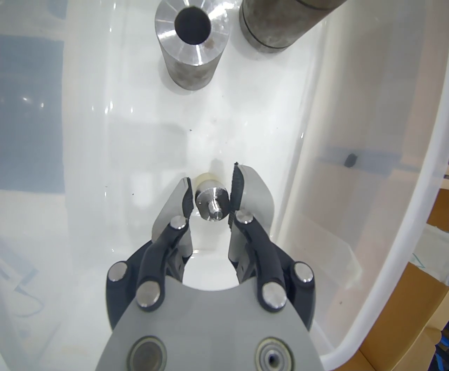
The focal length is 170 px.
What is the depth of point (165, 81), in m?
0.130
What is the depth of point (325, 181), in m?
0.131
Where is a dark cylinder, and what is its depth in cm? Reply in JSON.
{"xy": [281, 25], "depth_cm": 9.7}
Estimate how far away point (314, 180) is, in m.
0.143
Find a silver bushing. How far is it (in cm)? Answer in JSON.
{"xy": [192, 45], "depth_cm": 8.3}
